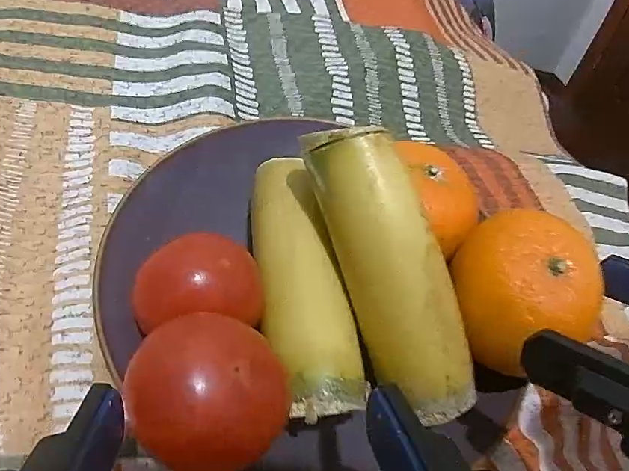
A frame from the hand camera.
If a card slides sideways across the lens and the red tomato at (206, 383) is still visible after the orange at (526, 272) is hidden, which side did the card come from, right or left?

right

Which would be the incorrect pick if the instruction was 'take the one on the left in this view', the orange at (526, 272) or the red tomato at (206, 383)?

the orange

If your eyes travel up the frame, which of the red tomato at (206, 383) or the orange at (526, 272) is the final one they meet?

the orange

